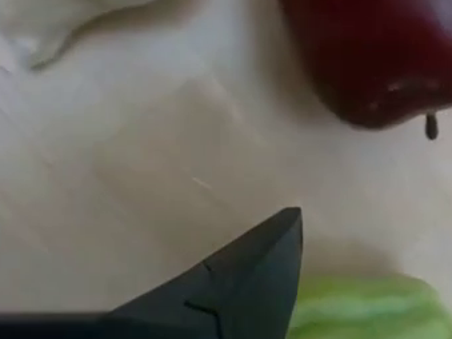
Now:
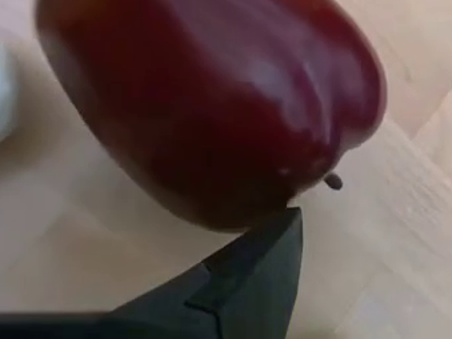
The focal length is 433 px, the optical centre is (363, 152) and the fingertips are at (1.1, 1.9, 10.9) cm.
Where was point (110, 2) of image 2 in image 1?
out of view
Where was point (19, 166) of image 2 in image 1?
[171, 24]
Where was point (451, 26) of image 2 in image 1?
out of view
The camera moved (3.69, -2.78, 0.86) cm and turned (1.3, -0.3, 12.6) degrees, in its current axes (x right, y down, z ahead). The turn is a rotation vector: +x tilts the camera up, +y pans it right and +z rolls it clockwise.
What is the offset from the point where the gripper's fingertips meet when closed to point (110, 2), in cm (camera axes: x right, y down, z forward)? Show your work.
Match in image 1: out of view, so can't triangulate
Depth by eye ≈ 8.9 cm
Right of the camera = (x − centre x) × depth / focal length = (110 − 363) × 8.9 / 433 = -5.2 cm
Down from the camera = (y − centre y) × depth / focal length = (2 − 152) × 8.9 / 433 = -3.1 cm
From the fingertips = (right, down, depth) − fingertips = (-5.2, -3.1, 8.9) − (1.1, 1.9, 10.9) = (-6.3, -5.0, -2.0) cm
Between the fingers? no
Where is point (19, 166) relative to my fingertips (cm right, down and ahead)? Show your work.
Match in image 1: (171, 24)
Lens distortion: small
Without the rotation = (171, 24) rotated by (-1.3, 0.3, -12.6) degrees = (153, 79)
Disparity in x = 153 − 19 = 134 px
Pixels from centre = 153 − 363 = -210 px
Depth = (focal length × move right − pixels from centre × move ahead) / disparity = (433 × 3.69 − (-210) × 0.86) / 134 = (1597.77 − (-180.6)) / 134 = 1778.37 / 134 = 13.3 cm
Right of the camera = (x − centre x) × depth / focal length = (19 − 363) × 13.3 / 433 = -10.6 cm
Down from the camera = (y − centre y) × depth / focal length = (166 − 152) × 13.3 / 433 = 0.4 cm
From the fingertips = (right, down, depth) − fingertips = (-10.6, 0.4, 13.3) − (1.1, 1.9, 10.9) = (-11.7, -1.5, 2.4) cm
Between the fingers? no
